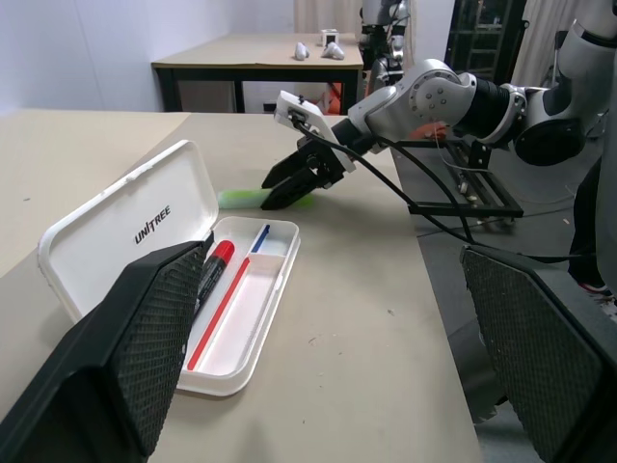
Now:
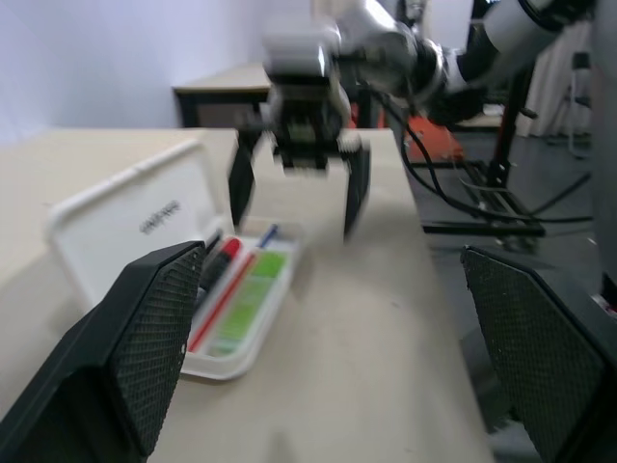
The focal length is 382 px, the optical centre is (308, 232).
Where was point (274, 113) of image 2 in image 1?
moved
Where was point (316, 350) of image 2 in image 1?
[316, 361]
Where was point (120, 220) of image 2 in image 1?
[112, 233]
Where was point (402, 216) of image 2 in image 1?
[394, 213]
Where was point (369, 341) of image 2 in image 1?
[368, 351]
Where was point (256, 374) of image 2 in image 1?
[257, 389]
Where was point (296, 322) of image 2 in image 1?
[294, 331]
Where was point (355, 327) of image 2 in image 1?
[353, 335]
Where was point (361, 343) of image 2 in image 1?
[359, 353]
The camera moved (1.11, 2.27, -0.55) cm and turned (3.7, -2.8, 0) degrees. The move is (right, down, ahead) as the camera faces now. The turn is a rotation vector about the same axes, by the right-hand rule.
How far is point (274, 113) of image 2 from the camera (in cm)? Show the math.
Match in image 1: it moved, so can't triangulate
Depth by eye: about 28.0 cm
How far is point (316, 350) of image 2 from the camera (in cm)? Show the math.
Match in image 1: (316, 361)
Lens distortion: small
With the camera's turn undone = (316, 361) rotated by (-3.7, 2.8, 0) degrees = (335, 389)
Shift in y = 389 - 350 = 39 px
Pixels from centre = 389 - 232 = 157 px
Depth = (focal length * move down - pixels from centre * move ahead) / shift = (382 * 2.27 - 157 * (-0.55)) / 39 = (867.14 - (-86.35)) / 39 = 953.49 / 39 = 24.4 cm
